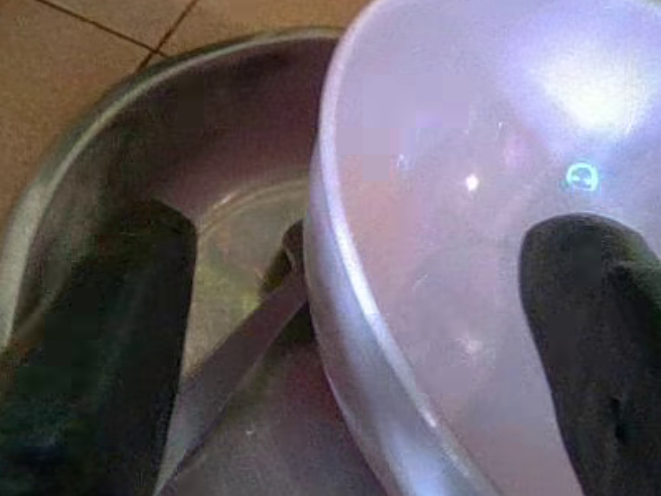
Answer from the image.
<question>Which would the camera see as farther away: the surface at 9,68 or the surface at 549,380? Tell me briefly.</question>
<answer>The surface at 9,68.</answer>
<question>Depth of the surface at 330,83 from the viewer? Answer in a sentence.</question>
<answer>The depth is 10.6 centimetres.</answer>
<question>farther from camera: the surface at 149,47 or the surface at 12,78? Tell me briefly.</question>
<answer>The surface at 149,47.</answer>
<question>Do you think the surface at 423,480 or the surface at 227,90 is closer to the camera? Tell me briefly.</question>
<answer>Going with the surface at 423,480.</answer>
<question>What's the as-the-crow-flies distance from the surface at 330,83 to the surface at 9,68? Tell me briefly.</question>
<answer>Roughly 10.7 centimetres.</answer>
